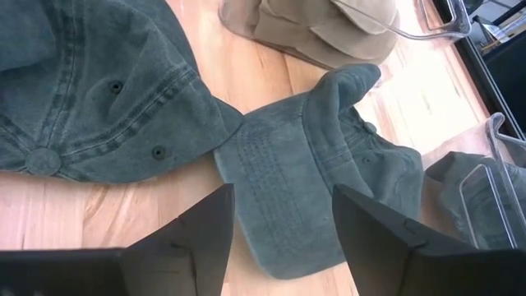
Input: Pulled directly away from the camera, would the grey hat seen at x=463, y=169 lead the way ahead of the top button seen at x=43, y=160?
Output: yes
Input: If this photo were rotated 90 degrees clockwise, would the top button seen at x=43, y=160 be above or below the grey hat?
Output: above
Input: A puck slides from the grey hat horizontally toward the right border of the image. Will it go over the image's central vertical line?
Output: no
